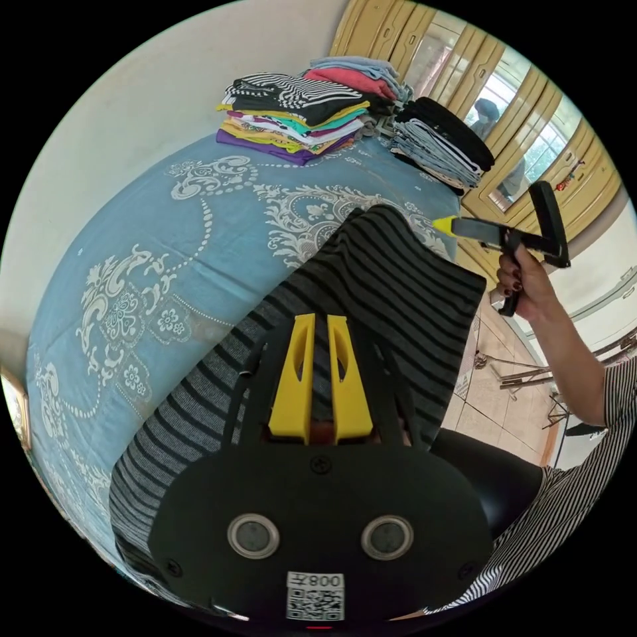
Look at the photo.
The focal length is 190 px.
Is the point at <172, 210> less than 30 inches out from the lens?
yep

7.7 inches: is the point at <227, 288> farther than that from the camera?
yep

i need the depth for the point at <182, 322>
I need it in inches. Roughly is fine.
~11 inches

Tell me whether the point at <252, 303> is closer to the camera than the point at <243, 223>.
yep

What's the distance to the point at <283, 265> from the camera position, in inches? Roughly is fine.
~13 inches

